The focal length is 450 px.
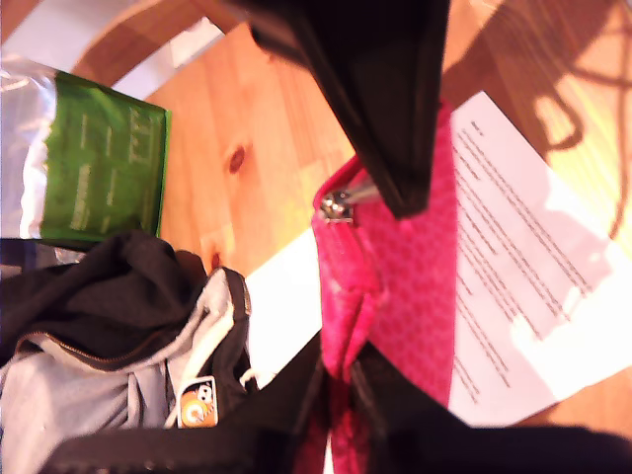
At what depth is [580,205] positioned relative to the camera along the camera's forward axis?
0.296m

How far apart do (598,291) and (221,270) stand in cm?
31.3

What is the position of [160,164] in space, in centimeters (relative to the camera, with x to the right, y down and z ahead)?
(-19.0, -9.1, 52.5)

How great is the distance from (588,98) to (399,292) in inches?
9.77

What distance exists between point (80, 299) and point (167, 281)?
8.5 centimetres

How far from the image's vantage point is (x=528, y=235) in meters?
0.310

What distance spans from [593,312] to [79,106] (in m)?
0.482

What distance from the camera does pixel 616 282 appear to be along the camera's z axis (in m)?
0.279

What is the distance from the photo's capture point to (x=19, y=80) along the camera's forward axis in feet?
1.367

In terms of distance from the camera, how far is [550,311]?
29.5cm

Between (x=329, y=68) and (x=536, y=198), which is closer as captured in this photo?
(x=329, y=68)

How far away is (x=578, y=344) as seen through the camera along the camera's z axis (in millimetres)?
284

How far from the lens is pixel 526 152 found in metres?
0.319

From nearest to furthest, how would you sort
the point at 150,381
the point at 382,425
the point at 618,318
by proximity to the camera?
the point at 382,425 < the point at 618,318 < the point at 150,381

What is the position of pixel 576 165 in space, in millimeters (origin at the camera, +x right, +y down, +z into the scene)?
(170, -51, 301)

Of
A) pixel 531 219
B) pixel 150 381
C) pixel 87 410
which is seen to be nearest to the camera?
pixel 531 219

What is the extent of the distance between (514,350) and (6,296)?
17.96 inches

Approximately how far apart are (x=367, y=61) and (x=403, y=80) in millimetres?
11

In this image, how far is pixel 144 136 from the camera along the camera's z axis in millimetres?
510

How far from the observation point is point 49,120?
0.426 meters

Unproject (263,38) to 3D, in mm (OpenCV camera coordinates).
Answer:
(-22, -74, 162)

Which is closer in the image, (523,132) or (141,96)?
(523,132)

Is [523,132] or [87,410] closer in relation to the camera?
[523,132]
